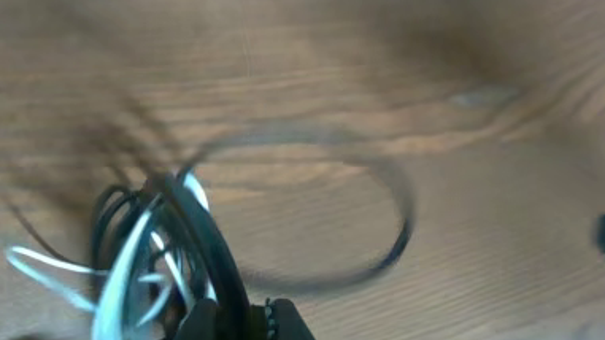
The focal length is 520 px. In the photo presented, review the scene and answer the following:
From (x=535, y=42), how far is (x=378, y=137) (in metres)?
0.229

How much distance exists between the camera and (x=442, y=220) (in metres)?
0.455

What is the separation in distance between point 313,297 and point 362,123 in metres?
0.146

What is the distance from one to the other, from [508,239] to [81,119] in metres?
0.377

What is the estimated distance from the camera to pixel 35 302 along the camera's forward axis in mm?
301

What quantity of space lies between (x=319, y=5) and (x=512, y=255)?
0.278m

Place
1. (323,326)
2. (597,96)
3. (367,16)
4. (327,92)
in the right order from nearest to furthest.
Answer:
(323,326) < (327,92) < (367,16) < (597,96)

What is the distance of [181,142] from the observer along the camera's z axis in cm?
35.9

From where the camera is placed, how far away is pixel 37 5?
326mm

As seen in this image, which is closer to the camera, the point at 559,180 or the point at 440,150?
the point at 440,150

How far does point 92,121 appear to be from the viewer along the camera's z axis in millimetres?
333

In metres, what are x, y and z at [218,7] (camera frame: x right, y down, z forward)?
(-0.065, -0.126, 0.389)

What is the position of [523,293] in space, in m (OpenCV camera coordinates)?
(0.193, 0.108, 0.482)

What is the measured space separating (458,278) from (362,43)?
0.701 feet

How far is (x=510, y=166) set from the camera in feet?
1.644

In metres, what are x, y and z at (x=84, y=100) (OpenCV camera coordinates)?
(-0.147, -0.046, 0.332)

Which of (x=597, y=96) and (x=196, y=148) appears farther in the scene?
(x=597, y=96)

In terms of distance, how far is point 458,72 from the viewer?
49.1 centimetres

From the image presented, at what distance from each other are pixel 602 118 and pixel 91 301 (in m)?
0.532

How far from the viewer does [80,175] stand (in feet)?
1.063

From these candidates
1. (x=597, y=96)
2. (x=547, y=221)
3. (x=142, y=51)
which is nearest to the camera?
(x=142, y=51)

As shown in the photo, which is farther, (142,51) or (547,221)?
(547,221)

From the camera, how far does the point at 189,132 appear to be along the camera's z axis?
1.191 feet
